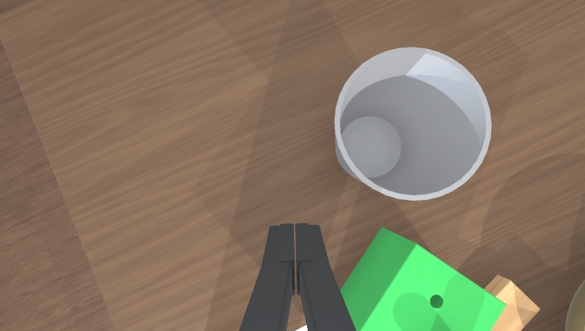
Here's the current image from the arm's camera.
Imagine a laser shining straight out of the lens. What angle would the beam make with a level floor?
Roughly 85°

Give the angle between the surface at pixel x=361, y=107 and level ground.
Roughly 82°

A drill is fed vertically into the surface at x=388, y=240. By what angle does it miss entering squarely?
Roughly 90°

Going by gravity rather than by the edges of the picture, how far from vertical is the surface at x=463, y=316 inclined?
Roughly 90°

